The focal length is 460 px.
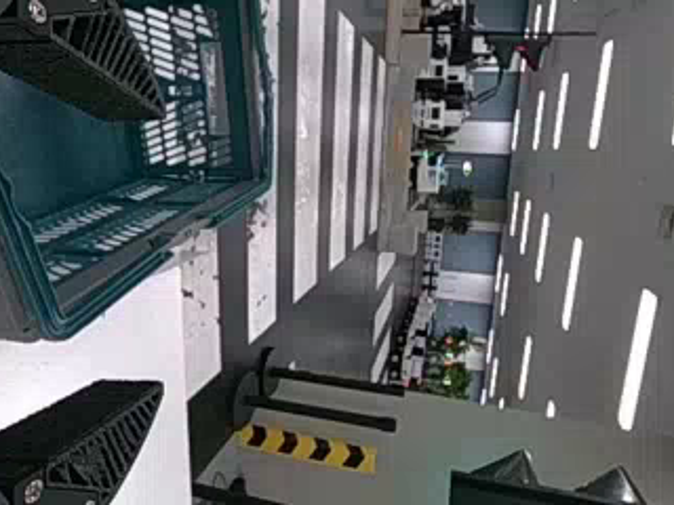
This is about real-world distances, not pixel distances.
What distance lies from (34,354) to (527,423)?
2.981 metres

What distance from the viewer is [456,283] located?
14.360 meters

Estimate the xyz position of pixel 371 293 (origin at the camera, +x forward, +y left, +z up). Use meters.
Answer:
(6.544, -0.493, -0.586)

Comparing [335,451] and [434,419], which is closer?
[335,451]

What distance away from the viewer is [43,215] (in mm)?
391

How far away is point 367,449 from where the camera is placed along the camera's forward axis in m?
2.476

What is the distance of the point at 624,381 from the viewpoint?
404.2 centimetres

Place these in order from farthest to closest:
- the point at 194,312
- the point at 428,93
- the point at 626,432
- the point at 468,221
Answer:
the point at 468,221 → the point at 428,93 → the point at 626,432 → the point at 194,312

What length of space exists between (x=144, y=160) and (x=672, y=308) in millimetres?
3914

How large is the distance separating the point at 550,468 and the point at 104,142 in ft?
8.887

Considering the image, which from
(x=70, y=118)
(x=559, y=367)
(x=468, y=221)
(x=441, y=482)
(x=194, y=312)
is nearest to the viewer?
(x=70, y=118)

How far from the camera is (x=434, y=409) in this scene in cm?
297.2

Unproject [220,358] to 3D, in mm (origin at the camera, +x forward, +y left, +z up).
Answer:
(2331, 597, -544)

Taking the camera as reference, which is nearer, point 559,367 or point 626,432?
point 626,432

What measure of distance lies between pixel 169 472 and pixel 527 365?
868.5 cm

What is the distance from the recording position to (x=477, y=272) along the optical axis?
1415.2cm

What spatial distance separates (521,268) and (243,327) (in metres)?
8.806

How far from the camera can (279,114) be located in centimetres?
275.6

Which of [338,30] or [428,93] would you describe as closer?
[338,30]

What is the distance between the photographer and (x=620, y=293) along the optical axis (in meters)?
4.335

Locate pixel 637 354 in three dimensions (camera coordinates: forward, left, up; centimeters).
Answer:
(379.2, -250.0, -85.3)

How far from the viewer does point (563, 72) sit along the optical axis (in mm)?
7843

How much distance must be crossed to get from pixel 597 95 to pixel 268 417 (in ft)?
18.261
